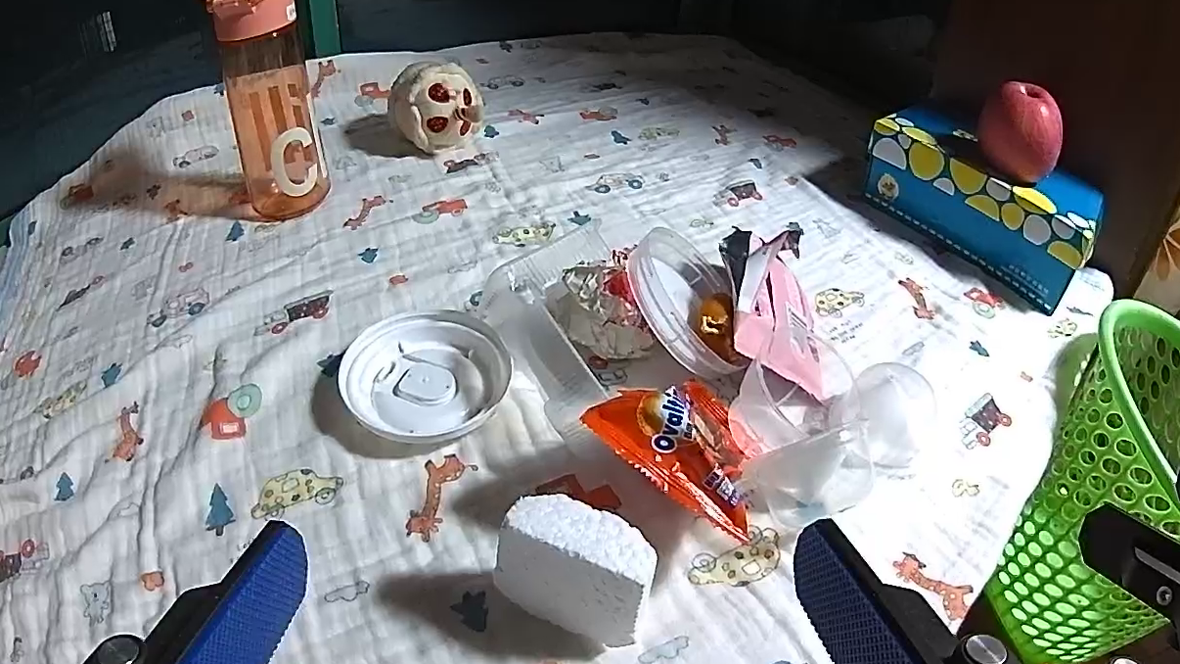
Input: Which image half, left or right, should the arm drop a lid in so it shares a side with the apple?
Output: right
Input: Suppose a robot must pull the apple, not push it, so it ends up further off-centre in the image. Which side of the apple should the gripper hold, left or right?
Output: right
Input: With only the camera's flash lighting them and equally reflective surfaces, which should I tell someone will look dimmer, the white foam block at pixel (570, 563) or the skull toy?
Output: the skull toy
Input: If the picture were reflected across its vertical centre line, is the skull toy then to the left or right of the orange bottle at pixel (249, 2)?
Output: left
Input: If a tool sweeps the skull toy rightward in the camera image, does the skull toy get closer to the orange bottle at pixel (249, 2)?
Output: no
